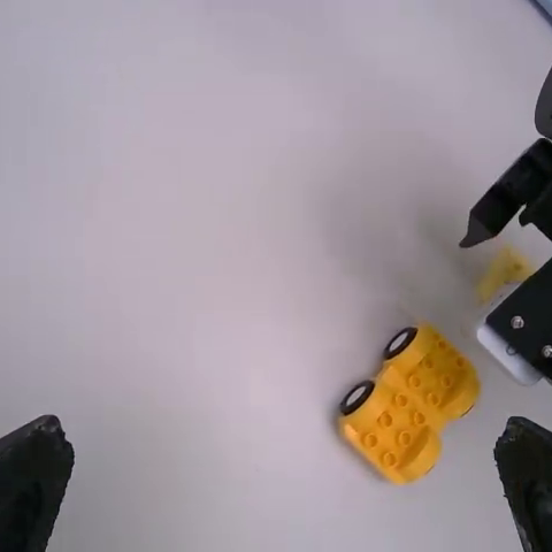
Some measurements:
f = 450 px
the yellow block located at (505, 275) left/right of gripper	right
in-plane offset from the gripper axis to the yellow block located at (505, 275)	0.17 m right, 0.07 m down
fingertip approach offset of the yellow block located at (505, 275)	0.23 m
